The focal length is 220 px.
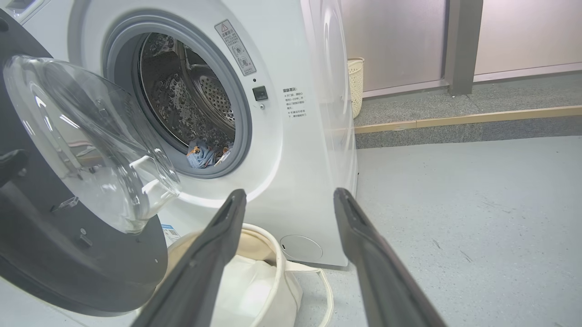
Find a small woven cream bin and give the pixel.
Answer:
(356, 86)

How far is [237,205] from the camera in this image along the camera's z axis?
0.308 ft

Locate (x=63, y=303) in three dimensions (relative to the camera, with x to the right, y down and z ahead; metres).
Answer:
(-0.211, 0.132, 0.197)

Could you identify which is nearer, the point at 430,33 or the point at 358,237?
the point at 358,237

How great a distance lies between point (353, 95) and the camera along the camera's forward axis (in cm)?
103.1

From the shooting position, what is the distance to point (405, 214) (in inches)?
28.06

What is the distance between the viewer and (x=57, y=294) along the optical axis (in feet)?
0.621

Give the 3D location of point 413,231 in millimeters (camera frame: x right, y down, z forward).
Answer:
(368, 202, 653)

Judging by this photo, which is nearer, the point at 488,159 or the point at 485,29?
the point at 488,159

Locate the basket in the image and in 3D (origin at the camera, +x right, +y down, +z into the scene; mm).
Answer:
[255,272], at (-79, 258, 524)

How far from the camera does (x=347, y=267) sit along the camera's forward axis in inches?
23.22

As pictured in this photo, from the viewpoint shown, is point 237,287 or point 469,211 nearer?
point 237,287

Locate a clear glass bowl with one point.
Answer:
(91,136)

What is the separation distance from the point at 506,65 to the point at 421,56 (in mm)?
407

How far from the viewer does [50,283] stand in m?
0.185

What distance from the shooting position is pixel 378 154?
3.376 feet

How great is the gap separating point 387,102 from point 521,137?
58.2cm

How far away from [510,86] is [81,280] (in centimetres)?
155.5

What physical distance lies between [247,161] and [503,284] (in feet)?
2.094

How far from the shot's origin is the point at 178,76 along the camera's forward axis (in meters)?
0.738
